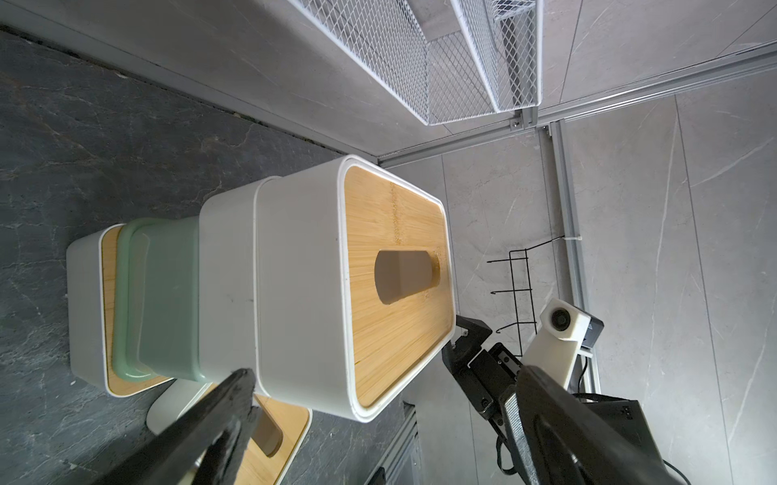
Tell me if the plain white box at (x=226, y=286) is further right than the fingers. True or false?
False.
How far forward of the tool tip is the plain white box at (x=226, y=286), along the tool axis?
68 millimetres.
